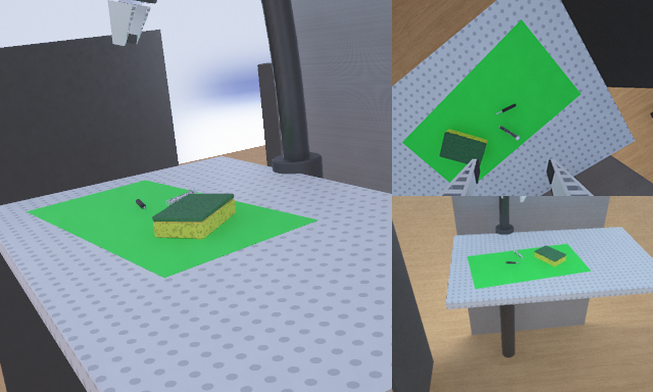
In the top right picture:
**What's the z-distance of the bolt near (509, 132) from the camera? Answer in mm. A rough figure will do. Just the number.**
371

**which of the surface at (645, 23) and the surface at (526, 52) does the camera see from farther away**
surface at (645, 23)

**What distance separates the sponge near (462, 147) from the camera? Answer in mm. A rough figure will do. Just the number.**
340

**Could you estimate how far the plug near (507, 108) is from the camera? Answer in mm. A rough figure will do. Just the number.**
367

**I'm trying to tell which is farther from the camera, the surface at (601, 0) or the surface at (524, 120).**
surface at (601, 0)

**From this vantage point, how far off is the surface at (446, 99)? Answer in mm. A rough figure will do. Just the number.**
353

